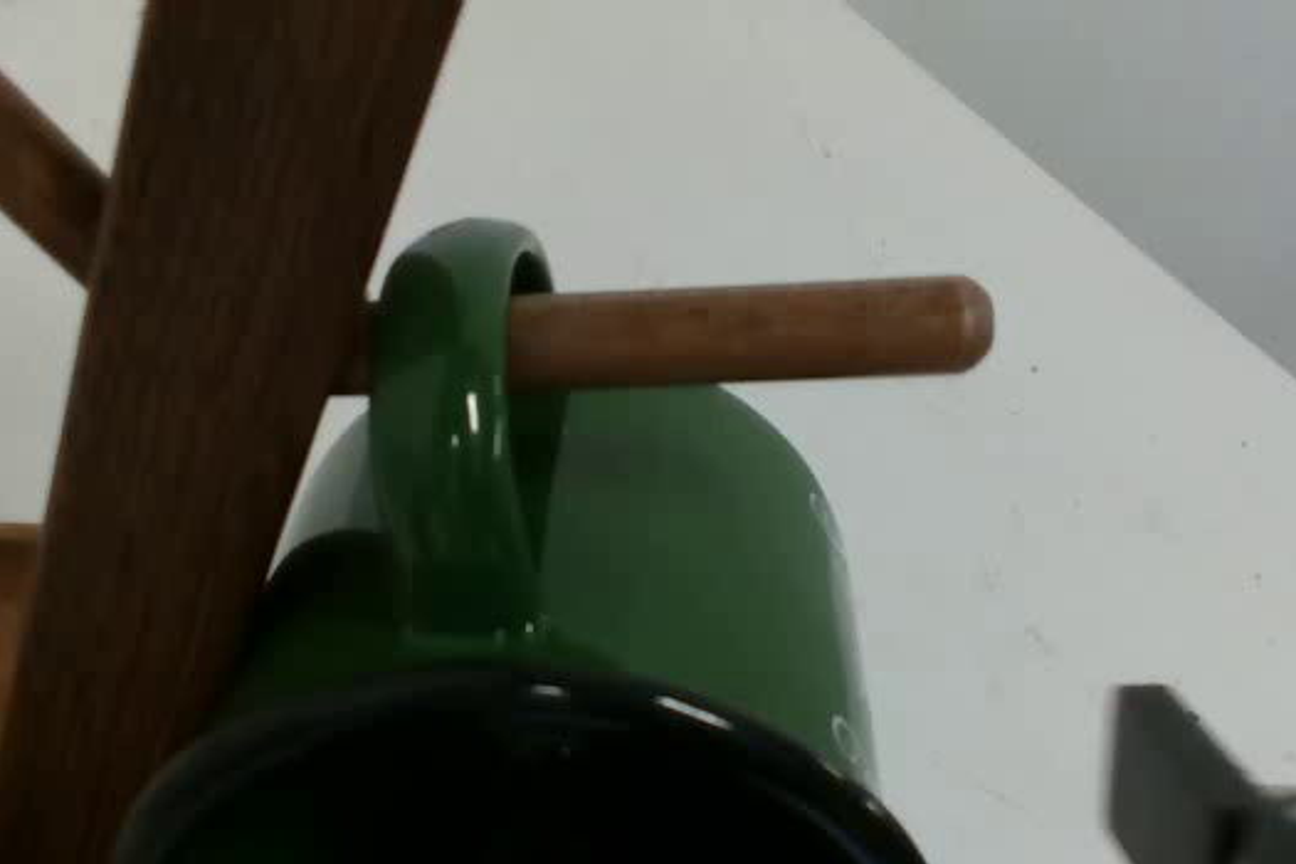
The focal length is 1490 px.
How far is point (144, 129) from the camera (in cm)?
12.3
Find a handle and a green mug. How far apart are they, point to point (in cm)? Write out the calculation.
Handle: pixel (440, 445), depth: about 14.0 cm
Green mug: pixel (610, 556), depth: about 15.4 cm
Difference across the image: about 1.9 cm
Depth difference = 15.4 - 14.0 = 1.4 cm
Straight-line distance = sqrt(difference across the image^2 + depth difference^2) = sqrt(1.9^2 + 1.4^2) = 2.4 cm
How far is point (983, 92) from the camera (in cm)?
80.0
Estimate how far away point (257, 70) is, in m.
0.118
